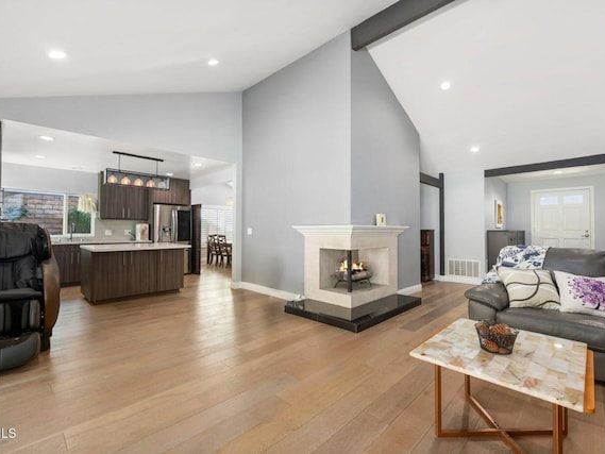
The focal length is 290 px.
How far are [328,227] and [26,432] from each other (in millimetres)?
3137

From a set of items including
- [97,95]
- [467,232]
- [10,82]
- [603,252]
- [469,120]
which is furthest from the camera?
[467,232]

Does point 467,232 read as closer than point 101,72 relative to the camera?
No

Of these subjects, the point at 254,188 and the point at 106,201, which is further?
the point at 106,201

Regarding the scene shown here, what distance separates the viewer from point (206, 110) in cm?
521

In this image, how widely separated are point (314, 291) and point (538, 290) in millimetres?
2563

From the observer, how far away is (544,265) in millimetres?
2886

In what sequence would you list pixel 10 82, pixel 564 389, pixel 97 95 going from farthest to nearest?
pixel 97 95, pixel 10 82, pixel 564 389

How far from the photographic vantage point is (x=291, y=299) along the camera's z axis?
15.3 ft

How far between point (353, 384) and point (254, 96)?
5.01 meters

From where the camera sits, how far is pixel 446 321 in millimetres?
3600

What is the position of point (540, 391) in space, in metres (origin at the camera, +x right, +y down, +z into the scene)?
(1.01, 0.70, 1.22)

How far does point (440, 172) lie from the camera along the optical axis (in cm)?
680

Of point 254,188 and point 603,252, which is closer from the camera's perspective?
point 603,252

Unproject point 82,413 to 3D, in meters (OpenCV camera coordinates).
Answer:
(-1.35, 1.15, 1.85)

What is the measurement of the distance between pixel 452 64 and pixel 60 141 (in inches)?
230

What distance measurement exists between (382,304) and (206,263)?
6.97 meters

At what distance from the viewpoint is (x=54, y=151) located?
16.6ft

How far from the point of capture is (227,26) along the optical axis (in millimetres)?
3195

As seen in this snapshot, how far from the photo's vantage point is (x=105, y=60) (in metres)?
3.23

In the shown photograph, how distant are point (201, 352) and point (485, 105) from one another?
5358mm

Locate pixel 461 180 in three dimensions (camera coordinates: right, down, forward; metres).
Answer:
(3.63, -1.06, 6.56)

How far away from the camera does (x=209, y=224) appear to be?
410 inches
